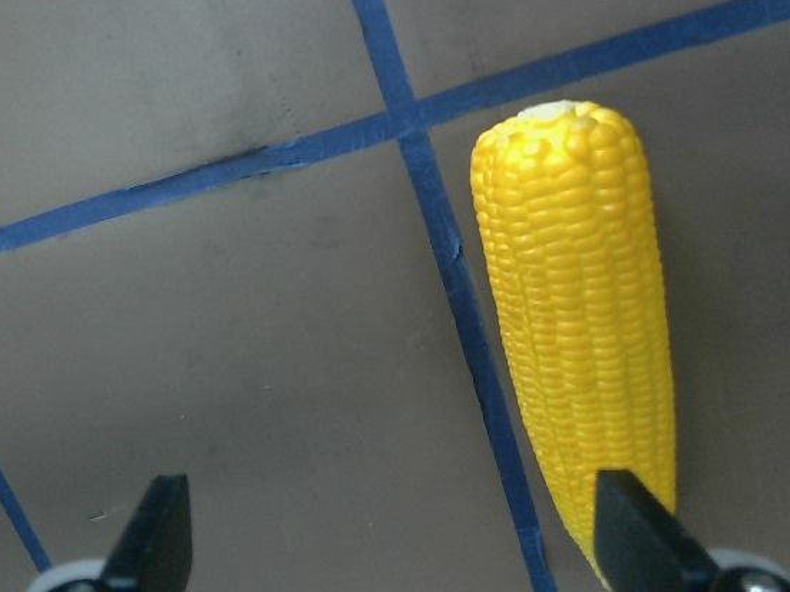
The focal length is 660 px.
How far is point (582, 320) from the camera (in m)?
0.19
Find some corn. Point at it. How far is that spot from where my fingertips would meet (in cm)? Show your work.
Where the fingertips would meet: pixel (386, 488), depth ≈ 16.0 cm
Corn: pixel (558, 172), depth ≈ 18.0 cm
Forward = object depth - fingertip depth = 18.0 - 16.0 = 2.0 cm
Right of the fingertips ≈ 4.8 cm
Down from the fingertips ≈ -7.9 cm
Distance = √(forward² + right² + down²) = √(2.0² + 4.8² + (-7.9)²) = 9.5 cm
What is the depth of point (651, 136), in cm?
21.4
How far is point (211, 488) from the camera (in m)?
0.30
